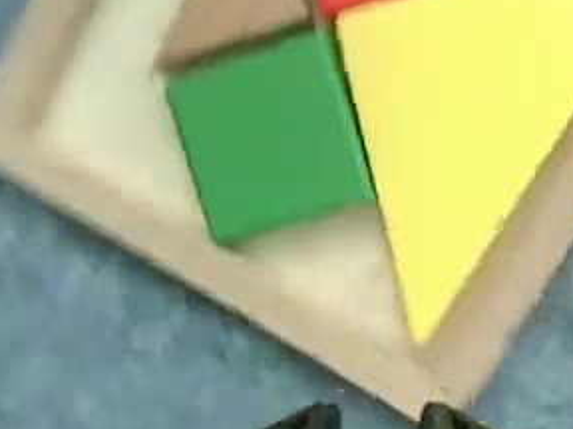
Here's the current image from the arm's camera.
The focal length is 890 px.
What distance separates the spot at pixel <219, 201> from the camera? It's 7.1 inches away.
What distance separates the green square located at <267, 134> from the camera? It's 7.0 inches away.
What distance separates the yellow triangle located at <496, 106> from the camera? It's 6.5 inches away.
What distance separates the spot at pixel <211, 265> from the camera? It's 7.3 inches away.
